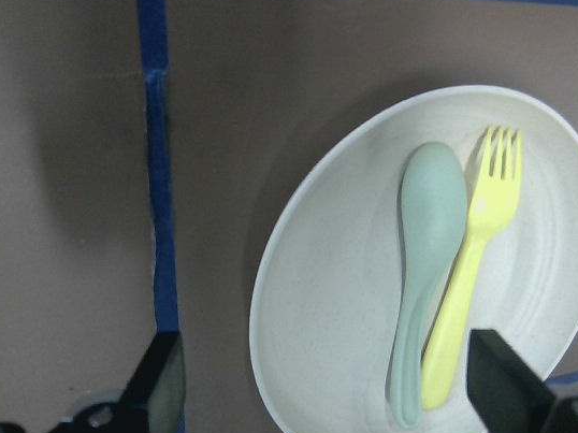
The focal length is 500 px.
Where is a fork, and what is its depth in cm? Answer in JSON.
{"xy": [496, 192], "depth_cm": 24.7}
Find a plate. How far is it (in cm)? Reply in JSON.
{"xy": [329, 277], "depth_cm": 25.3}
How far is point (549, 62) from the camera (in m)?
0.259
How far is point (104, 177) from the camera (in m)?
0.199
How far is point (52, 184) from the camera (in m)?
0.193
